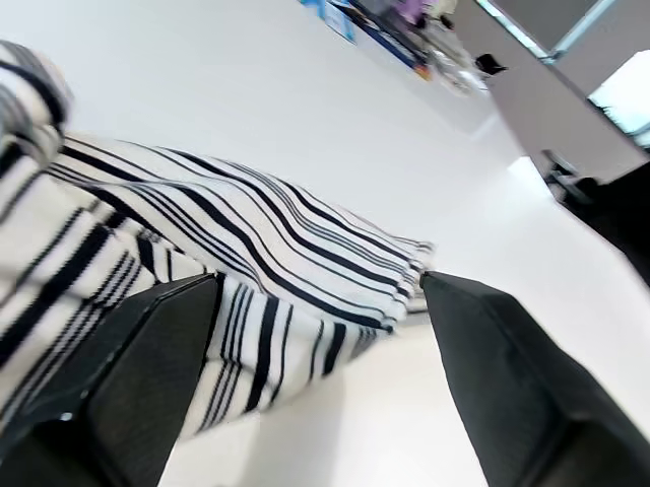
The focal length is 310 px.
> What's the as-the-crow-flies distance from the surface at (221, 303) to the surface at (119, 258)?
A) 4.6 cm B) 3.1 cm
B
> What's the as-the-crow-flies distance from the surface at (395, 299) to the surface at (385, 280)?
1.0 cm
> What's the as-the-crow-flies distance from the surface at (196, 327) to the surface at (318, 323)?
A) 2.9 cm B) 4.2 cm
B
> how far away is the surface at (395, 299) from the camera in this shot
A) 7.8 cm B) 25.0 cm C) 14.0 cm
C
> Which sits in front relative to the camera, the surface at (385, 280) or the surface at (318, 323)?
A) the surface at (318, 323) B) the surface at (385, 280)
A
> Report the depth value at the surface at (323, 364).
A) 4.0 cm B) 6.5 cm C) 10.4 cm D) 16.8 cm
C
